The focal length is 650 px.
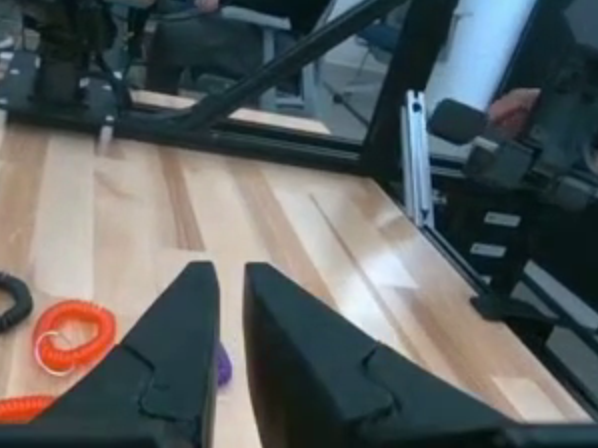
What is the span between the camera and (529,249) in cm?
84.7

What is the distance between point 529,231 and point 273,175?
1.104 feet

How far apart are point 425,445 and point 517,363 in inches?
18.47

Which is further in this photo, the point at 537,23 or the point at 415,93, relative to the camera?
the point at 537,23

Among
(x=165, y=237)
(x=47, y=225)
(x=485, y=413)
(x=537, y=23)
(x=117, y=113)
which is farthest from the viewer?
(x=537, y=23)

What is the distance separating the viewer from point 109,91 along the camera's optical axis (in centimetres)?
65.5

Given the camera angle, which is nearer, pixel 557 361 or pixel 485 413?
pixel 485 413

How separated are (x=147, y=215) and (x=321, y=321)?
0.457 meters

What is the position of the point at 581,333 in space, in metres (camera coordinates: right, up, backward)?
(0.962, -0.374, -2.507)

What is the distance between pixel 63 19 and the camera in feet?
1.849

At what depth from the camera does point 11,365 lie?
0.325m

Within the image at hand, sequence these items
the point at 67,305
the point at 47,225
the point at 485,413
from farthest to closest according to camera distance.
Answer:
the point at 47,225
the point at 67,305
the point at 485,413

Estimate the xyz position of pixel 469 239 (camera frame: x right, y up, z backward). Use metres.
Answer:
(0.196, -0.016, -0.822)

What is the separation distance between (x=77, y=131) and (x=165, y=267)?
0.814 feet

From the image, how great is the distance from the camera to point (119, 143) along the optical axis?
2.094ft

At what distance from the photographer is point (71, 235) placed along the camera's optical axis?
0.457 meters

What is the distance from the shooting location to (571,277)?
2782 millimetres

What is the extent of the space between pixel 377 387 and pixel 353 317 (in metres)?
0.416

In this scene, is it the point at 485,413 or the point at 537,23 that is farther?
the point at 537,23

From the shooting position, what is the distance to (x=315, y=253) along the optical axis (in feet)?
1.808

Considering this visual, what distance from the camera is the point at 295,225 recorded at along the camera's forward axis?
588mm

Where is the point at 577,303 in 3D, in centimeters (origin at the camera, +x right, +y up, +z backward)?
(101.8, -28.9, -268.3)
